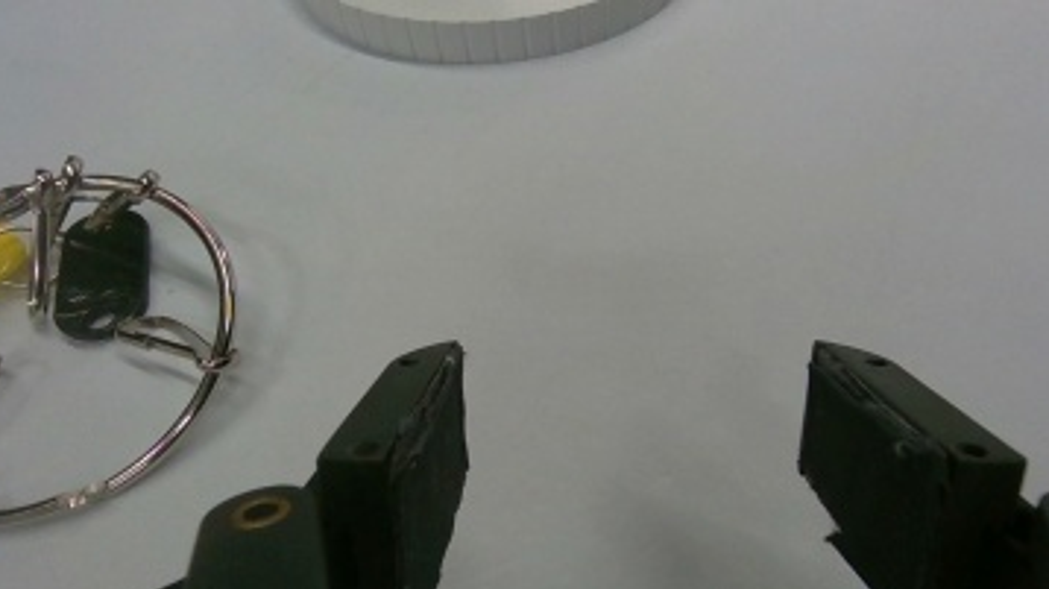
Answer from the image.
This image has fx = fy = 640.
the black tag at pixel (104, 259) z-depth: 17.4 cm
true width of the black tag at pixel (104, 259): 2.2 cm
